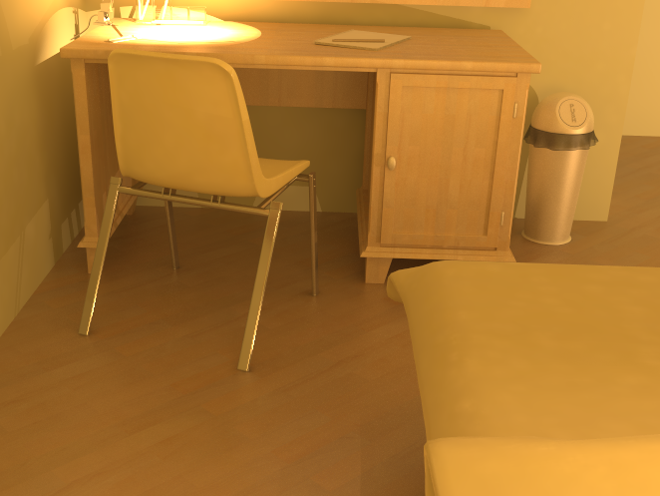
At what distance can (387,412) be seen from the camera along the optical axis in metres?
2.14

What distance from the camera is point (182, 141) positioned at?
7.49 ft

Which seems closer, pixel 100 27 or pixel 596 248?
pixel 100 27

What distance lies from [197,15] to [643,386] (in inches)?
85.1

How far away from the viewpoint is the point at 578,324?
5.48 ft

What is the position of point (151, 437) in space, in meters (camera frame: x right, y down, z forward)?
(-0.41, 0.43, 2.01)

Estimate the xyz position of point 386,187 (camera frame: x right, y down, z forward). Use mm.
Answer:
(173, -187, 2734)

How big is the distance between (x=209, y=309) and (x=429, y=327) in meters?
1.09

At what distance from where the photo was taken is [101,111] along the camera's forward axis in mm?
2819

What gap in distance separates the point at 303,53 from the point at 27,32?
812mm

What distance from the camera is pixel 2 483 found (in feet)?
6.01

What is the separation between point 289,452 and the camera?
1972 millimetres

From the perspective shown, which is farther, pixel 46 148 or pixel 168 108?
pixel 46 148

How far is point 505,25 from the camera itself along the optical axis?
3232 mm

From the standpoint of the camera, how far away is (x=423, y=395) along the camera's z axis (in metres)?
1.54

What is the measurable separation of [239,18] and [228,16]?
0.13ft

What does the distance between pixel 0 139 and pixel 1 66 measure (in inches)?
7.7

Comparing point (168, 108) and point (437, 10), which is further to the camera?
point (437, 10)

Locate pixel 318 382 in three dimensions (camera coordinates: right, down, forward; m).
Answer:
(-0.03, 0.35, 2.26)

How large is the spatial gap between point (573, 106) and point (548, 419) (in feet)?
6.42

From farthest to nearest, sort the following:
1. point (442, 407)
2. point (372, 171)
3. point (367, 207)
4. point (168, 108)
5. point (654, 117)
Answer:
1. point (654, 117)
2. point (367, 207)
3. point (372, 171)
4. point (168, 108)
5. point (442, 407)

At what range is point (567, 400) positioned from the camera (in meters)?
1.41

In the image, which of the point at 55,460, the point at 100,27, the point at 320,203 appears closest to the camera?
the point at 55,460
